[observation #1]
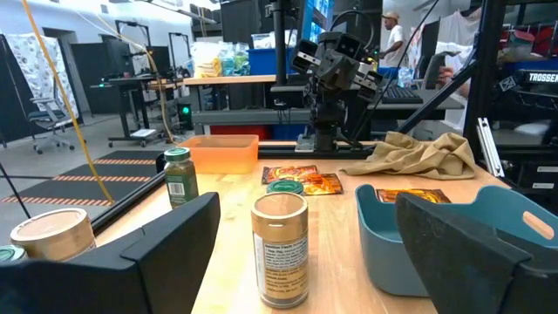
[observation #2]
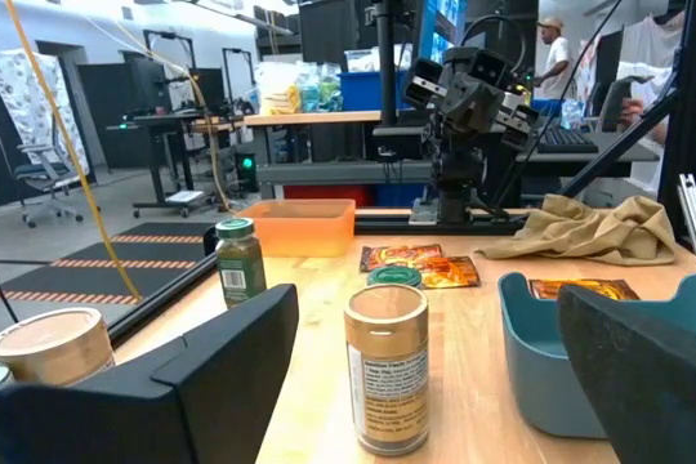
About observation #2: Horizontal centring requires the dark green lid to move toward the right.
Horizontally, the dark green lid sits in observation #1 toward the left.
